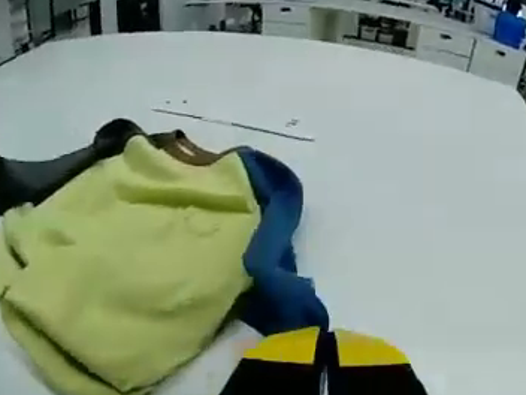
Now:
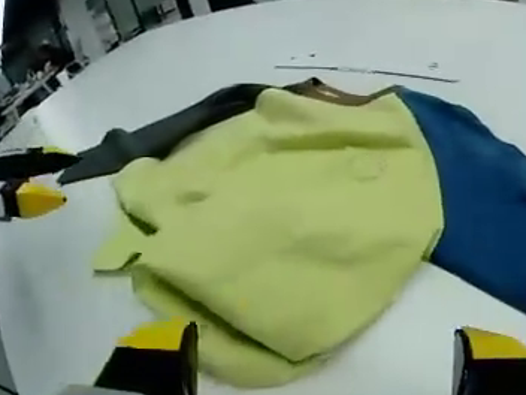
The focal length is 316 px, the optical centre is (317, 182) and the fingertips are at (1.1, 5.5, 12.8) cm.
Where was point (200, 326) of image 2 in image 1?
[52, 356]
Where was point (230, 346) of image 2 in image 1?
[76, 375]
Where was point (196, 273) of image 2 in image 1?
[49, 310]
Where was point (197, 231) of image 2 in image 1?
[56, 271]
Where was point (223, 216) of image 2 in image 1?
[78, 259]
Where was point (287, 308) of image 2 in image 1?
[118, 349]
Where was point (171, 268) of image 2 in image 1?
[29, 305]
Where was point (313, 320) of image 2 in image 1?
[137, 360]
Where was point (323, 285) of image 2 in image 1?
[147, 330]
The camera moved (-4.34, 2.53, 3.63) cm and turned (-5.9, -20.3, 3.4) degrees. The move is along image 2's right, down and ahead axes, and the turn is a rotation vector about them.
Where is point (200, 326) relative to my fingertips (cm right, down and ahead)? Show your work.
Match in image 1: (52, 356)
Lens distortion: too large to triangulate
Depth by eye ≈ 16.7 cm
Right of the camera ≈ -7.1 cm
Down from the camera ≈ 8.7 cm
From the fingertips = (right, down, depth) - fingertips = (-7.1, 8.7, 16.7) - (1.1, 5.5, 12.8) = (-8.2, 3.2, 3.9) cm
Would closing now pinch that exact spot? no
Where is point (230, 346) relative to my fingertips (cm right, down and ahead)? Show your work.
Match in image 1: (76, 375)
Lens distortion: too large to triangulate
Depth by eye ≈ 16.5 cm
Right of the camera ≈ -5.2 cm
Down from the camera ≈ 9.8 cm
From the fingertips = (right, down, depth) - fingertips = (-5.2, 9.8, 16.5) - (1.1, 5.5, 12.8) = (-6.3, 4.3, 3.7) cm
Would closing now pinch that exact spot? no
